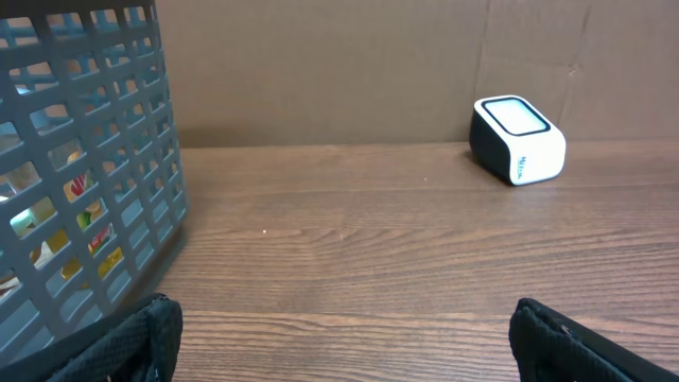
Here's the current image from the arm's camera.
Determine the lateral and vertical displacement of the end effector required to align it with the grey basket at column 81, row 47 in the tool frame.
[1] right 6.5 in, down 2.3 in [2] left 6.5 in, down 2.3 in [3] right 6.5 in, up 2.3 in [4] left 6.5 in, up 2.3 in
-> 4
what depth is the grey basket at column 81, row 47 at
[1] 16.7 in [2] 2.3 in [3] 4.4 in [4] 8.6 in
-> 4
